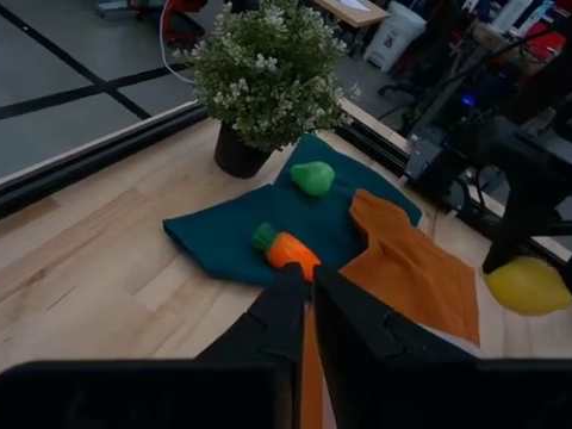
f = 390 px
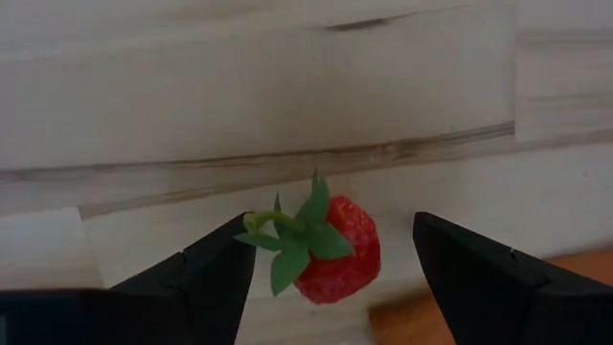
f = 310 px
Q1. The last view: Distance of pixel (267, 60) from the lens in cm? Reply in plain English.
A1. 9.8 centimeters, roughly.

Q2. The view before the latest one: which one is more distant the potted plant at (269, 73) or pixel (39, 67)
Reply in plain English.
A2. I think pixel (39, 67).

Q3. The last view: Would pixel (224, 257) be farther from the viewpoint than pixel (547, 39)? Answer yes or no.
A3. No

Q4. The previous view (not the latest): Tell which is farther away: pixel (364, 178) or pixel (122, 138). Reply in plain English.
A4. Pixel (364, 178) is the more distant one.

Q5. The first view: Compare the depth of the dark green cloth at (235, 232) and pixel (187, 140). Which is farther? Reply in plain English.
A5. pixel (187, 140)

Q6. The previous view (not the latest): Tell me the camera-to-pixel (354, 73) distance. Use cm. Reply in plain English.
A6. It's 394.8 centimeters away.

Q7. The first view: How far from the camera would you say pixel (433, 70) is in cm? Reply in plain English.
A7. Its depth is about 359.0 centimeters.

